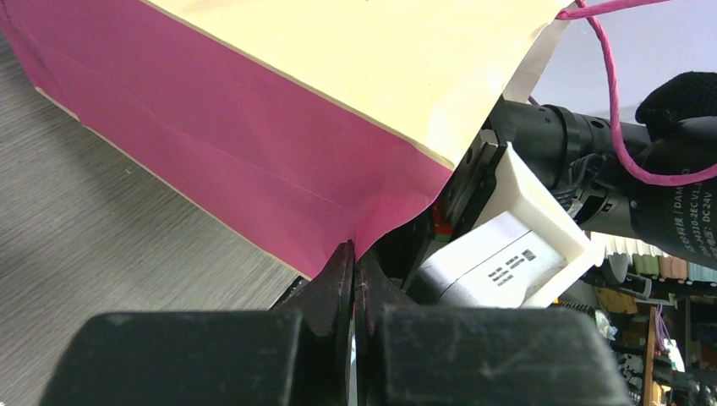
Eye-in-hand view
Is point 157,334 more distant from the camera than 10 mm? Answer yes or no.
Yes
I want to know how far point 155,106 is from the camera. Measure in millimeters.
156 mm
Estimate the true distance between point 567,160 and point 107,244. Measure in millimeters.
298 mm
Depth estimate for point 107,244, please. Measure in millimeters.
265 mm
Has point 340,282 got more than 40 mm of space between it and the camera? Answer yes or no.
Yes
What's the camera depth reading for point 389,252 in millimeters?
184 mm
